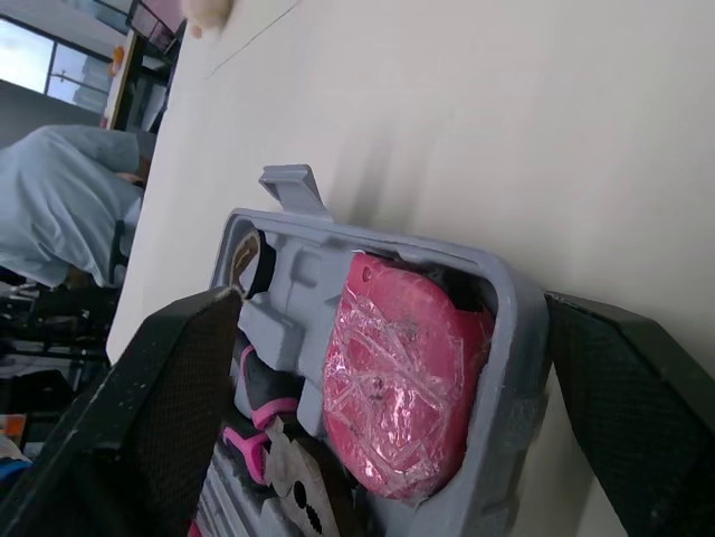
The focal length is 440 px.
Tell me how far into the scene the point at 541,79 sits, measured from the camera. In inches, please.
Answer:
4.4 in
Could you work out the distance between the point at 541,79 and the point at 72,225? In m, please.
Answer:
1.201 m
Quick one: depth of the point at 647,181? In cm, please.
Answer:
8.7 cm
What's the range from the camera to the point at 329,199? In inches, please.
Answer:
7.6 in
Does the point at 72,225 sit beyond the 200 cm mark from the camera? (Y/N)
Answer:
N
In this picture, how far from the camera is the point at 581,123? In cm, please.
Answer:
10.1 cm
